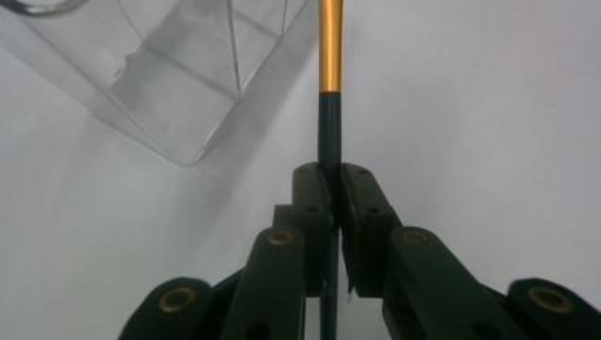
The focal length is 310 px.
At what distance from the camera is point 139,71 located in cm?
7.2

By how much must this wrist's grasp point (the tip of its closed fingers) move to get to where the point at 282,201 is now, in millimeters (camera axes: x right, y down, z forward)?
(-18, 8, 33)

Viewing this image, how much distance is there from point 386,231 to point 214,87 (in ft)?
0.272

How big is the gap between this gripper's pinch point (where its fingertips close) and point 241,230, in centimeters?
5.0

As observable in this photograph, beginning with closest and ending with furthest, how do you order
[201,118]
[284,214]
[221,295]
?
[221,295]
[284,214]
[201,118]

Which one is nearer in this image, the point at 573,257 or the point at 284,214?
the point at 284,214

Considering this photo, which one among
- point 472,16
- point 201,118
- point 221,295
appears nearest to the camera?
point 221,295

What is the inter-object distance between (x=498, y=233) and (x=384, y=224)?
0.392 ft

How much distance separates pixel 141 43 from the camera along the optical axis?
0.066m

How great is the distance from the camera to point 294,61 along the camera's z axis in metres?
0.164

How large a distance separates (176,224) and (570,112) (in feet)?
0.756

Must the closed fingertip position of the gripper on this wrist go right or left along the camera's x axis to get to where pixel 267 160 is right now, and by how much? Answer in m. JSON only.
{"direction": "left", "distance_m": 0.026}

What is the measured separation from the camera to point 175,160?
14.3cm

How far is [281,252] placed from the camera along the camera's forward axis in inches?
2.54

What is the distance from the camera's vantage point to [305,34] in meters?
0.169

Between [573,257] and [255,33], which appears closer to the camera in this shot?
[255,33]

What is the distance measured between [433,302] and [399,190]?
10.9 cm

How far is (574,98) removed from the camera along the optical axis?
18.7 cm

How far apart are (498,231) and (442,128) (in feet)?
0.201

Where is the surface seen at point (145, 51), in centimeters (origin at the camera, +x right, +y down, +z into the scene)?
(-3.5, -2.7, 6.9)

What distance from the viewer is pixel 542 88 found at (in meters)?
0.184

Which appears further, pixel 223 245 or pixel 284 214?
pixel 223 245

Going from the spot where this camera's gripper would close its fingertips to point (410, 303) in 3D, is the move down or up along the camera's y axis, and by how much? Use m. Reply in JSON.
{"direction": "down", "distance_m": 0.018}

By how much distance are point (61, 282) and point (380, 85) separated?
176mm

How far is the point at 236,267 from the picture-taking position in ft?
0.450

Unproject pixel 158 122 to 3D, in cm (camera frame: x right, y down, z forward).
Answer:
(-4.6, -1.5, 9.9)

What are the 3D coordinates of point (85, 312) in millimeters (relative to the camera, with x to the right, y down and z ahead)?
(-88, 58, 125)
